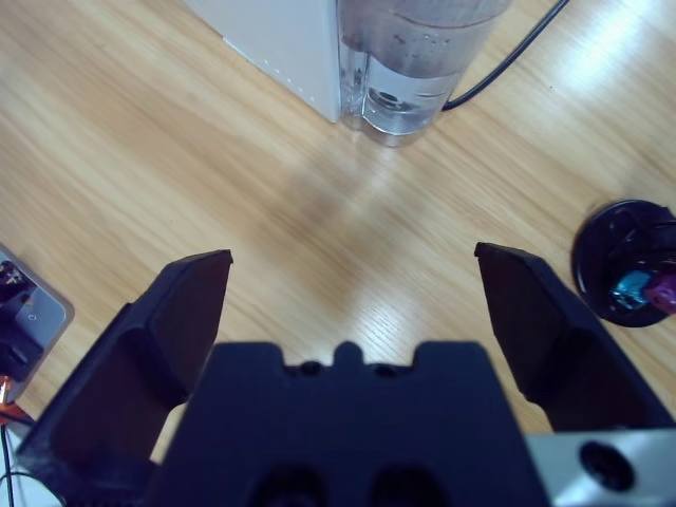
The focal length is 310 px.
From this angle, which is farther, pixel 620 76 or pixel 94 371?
pixel 620 76

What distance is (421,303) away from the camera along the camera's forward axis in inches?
10.86

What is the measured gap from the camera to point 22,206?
276mm

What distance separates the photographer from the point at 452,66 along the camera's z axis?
0.167m

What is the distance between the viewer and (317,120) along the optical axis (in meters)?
0.276

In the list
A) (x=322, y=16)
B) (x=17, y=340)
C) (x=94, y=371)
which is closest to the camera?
(x=94, y=371)

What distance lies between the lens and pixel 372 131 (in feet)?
0.856

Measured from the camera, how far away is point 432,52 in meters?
0.151

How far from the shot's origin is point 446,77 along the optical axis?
178mm

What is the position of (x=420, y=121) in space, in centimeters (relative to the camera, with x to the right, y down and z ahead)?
(5.6, -11.1, 23.6)

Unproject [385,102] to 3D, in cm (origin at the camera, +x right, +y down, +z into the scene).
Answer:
(2.6, -11.2, 21.3)

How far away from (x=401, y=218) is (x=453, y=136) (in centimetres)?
8.5

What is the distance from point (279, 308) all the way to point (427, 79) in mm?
202

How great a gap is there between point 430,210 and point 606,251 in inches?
6.09

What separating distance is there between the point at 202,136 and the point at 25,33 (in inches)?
8.25

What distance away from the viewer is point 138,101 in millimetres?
276

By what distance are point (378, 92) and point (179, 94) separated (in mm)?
189

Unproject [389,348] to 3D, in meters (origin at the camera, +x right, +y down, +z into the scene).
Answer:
(0.037, 0.070, 0.276)

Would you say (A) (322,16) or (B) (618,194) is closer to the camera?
(A) (322,16)

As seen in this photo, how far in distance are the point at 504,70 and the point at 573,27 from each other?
0.079m

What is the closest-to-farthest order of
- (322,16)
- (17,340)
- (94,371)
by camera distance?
(94,371)
(322,16)
(17,340)

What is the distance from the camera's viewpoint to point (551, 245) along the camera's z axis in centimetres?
27.6

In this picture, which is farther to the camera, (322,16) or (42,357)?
(42,357)
